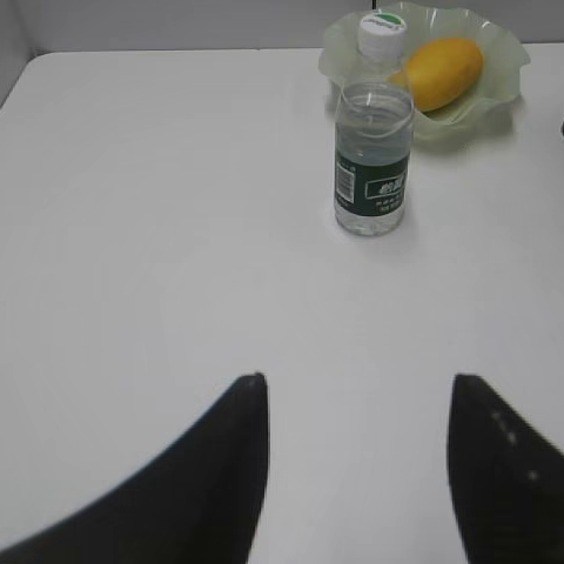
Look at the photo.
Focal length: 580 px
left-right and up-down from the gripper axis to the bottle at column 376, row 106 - Right: 18 mm, then up: 32 mm.
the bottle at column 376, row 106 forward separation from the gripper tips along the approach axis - 317 mm.
